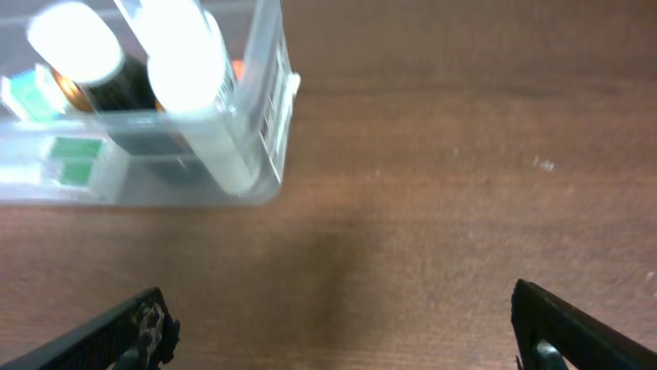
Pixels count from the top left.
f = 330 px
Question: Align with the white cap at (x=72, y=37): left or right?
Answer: Left

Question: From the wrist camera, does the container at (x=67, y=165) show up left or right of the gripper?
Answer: Left

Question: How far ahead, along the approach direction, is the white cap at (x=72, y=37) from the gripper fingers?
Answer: 0.086 metres

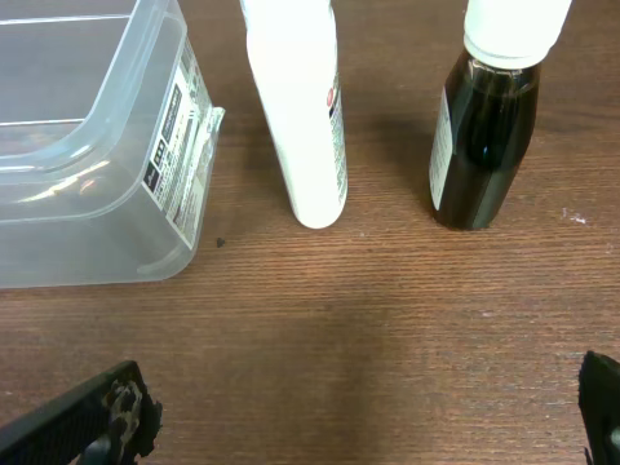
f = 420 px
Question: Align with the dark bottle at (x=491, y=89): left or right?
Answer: Right

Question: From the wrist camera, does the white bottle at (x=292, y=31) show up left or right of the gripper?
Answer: Left

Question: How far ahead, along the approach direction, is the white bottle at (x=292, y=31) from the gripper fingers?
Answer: 0.070 metres

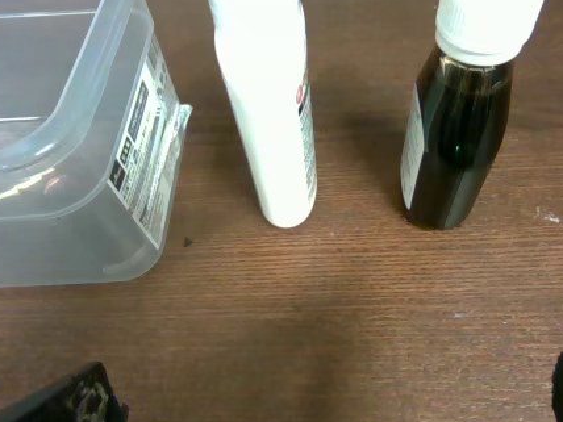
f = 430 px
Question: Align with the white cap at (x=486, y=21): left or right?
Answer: Right

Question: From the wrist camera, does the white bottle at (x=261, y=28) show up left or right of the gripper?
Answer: Left

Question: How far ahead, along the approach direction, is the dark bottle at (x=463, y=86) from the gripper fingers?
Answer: 0.081 metres

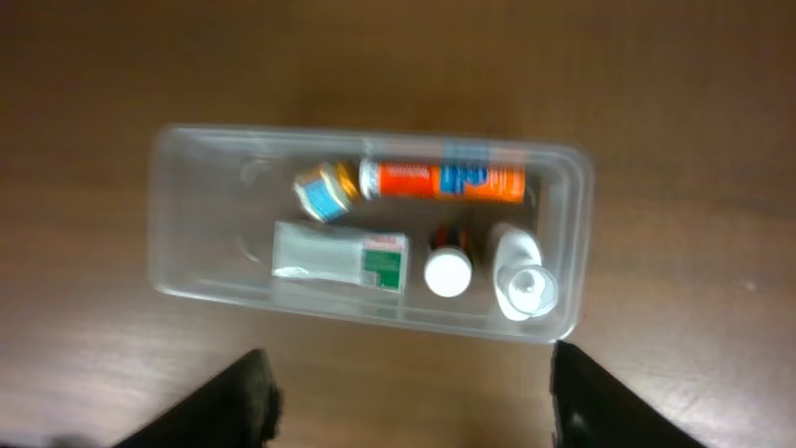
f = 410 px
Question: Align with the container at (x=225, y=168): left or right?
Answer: Left

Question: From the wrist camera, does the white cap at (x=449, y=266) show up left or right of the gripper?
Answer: Right

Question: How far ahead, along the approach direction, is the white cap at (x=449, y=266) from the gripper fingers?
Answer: 0.153 metres

